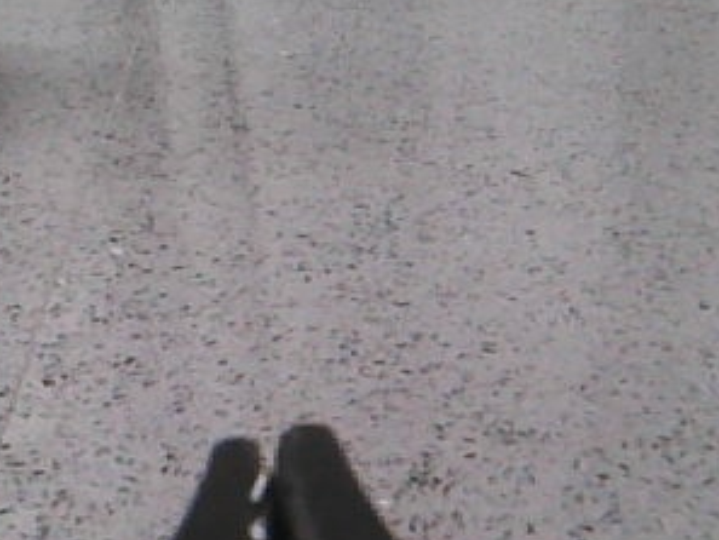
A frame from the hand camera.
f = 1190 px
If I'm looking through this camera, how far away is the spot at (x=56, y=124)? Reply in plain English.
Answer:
Maybe 36.0cm.
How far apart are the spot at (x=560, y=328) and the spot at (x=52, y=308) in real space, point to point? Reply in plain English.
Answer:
Around 11.6cm, point to point.
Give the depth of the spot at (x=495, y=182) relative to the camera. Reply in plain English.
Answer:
I'd say 33.6cm.
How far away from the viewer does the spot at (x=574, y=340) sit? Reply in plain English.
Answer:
It's 27.1cm away.
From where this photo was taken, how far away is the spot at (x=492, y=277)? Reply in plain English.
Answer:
Its depth is about 29.3cm.
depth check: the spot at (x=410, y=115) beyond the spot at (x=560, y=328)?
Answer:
Yes
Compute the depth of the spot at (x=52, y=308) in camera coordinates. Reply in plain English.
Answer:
The depth is 27.3cm.
